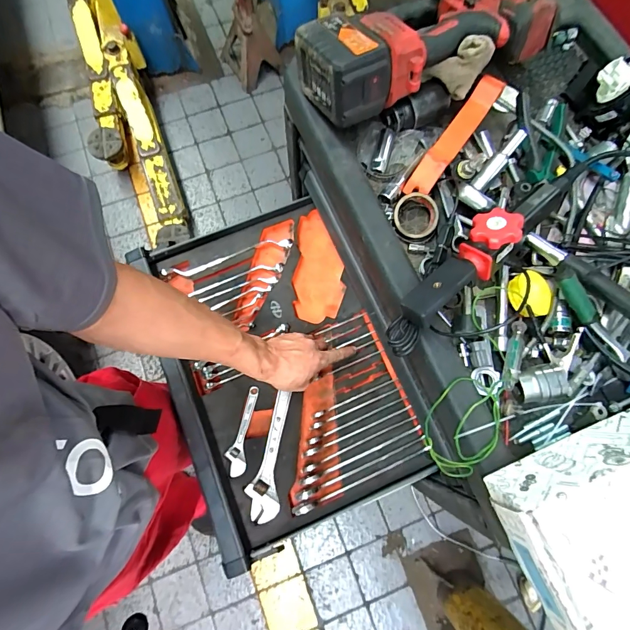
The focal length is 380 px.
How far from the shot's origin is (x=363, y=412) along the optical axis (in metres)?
0.650

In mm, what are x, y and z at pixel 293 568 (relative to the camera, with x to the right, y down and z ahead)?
(-69, 828, 1224)

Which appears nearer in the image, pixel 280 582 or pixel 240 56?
pixel 280 582

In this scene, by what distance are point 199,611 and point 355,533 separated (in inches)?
21.36

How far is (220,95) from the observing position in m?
1.768

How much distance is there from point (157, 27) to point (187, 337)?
5.478 feet

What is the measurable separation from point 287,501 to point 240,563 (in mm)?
108

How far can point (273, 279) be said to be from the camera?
724 mm

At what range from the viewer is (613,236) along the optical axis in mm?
450

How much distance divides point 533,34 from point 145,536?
1.047m

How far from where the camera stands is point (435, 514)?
1.274 metres

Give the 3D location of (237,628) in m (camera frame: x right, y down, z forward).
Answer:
(-0.243, 0.984, 1.178)

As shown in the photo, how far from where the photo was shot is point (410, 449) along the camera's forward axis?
2.068 feet

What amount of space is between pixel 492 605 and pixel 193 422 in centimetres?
98.3

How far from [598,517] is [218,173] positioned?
169.1 cm

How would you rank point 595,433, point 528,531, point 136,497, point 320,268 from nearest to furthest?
point 528,531
point 595,433
point 136,497
point 320,268

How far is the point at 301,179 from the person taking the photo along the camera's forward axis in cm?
68.4

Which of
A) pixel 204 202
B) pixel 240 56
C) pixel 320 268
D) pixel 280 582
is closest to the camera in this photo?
pixel 320 268

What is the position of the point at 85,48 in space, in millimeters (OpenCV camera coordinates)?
(-1046, -1212, 1707)

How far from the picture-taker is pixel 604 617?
0.288 metres

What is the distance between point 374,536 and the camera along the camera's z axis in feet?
4.134

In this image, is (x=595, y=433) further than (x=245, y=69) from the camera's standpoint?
No
